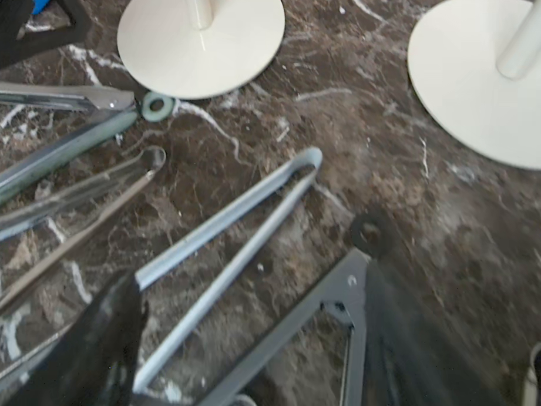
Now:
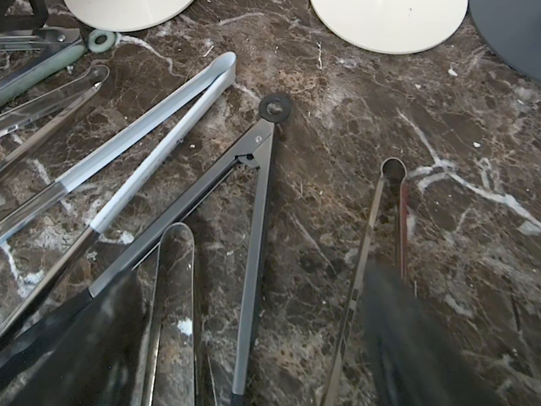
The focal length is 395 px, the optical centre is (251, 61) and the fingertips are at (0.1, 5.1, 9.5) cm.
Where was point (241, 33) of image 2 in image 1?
[323, 115]
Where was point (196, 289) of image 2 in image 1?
out of view
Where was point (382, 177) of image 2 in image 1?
[534, 376]
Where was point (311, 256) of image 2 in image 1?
out of view
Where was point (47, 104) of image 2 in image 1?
[91, 189]
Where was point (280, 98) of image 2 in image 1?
[376, 216]
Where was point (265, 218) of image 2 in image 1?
[362, 402]
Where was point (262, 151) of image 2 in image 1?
[356, 299]
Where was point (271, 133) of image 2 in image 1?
[364, 268]
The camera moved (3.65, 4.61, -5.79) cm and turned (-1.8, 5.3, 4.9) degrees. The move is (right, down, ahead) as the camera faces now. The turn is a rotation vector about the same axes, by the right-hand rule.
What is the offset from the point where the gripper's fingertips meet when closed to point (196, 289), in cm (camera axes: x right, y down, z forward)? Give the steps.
Match in image 1: out of view, so can't triangulate
Depth by eye ≈ 23.0 cm
Right of the camera ≈ -3.2 cm
Down from the camera ≈ 12.4 cm
Offset = (right, down, depth) - fingertips = (-3.2, 12.4, 23.0) - (0.1, 5.1, 9.5) = (-3.3, 7.3, 13.5) cm
Would closing now pinch that exact spot? no
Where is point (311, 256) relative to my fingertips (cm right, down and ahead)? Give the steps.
Match in image 1: out of view, so can't triangulate
Depth by eye ≈ 24.7 cm
Right of the camera ≈ 3.7 cm
Down from the camera ≈ 11.4 cm
Offset = (right, down, depth) - fingertips = (3.7, 11.4, 24.7) - (0.1, 5.1, 9.5) = (3.6, 6.3, 15.2) cm
Would closing now pinch that exact spot? no
